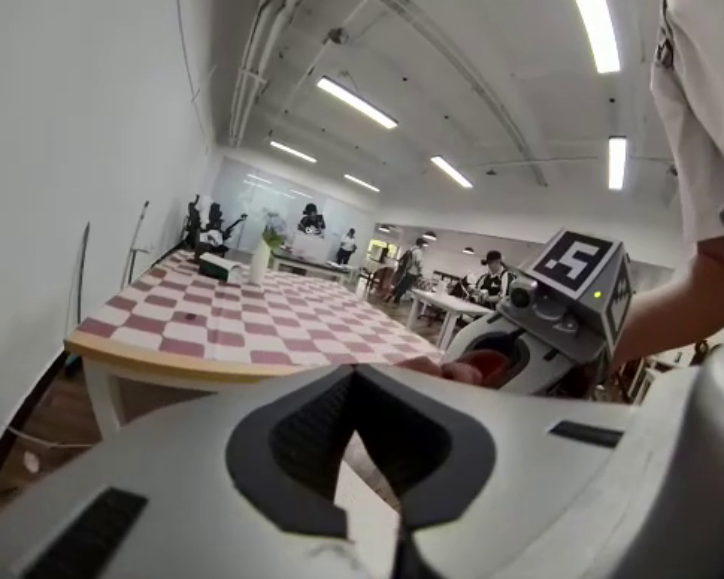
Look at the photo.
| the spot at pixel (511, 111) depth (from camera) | 7.0 ft. |
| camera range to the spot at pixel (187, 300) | 1.7 ft. |
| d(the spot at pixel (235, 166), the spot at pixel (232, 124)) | 4.0 ft. |
